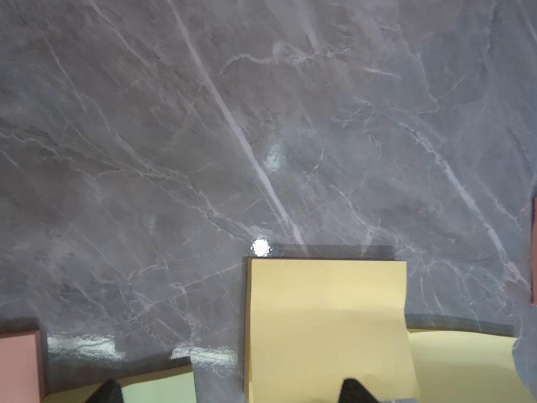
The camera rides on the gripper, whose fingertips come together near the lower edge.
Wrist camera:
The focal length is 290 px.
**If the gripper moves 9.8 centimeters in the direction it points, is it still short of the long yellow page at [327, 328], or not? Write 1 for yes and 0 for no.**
0

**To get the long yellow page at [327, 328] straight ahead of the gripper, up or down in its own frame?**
down

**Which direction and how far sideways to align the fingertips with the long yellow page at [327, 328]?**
right by 5.6 centimeters

